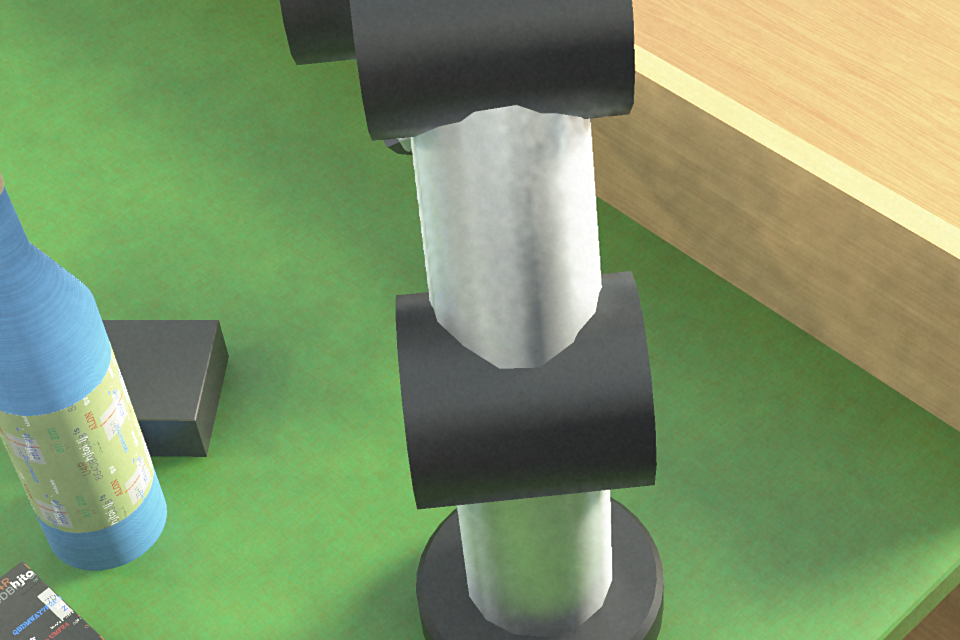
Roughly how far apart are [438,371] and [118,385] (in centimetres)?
25.1

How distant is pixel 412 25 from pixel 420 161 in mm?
82

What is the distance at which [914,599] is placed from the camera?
0.96 metres

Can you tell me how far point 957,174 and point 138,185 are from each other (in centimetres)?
149.7

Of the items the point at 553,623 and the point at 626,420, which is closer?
the point at 626,420

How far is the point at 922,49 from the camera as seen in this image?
2.60 meters

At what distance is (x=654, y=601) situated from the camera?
0.93m

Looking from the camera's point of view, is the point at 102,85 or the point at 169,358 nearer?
the point at 169,358

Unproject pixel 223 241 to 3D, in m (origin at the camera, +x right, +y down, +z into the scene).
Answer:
(-0.188, -0.058, 1.209)

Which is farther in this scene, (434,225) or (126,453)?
(126,453)

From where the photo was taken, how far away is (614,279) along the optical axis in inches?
32.01

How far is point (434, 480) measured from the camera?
79.1cm

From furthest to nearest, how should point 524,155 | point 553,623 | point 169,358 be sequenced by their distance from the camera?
1. point 169,358
2. point 553,623
3. point 524,155

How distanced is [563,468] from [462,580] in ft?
0.61

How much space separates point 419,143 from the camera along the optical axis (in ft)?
2.47

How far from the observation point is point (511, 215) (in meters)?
0.74

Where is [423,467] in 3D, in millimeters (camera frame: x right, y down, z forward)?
(-27, 70, 786)

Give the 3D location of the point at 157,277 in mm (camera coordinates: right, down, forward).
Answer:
(-233, -31, 1189)

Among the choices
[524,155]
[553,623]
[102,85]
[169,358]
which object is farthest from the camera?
[102,85]

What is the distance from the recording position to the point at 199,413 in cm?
105.3

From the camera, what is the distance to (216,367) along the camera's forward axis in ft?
3.60

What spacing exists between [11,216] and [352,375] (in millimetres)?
321

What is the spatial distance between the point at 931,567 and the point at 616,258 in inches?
12.61
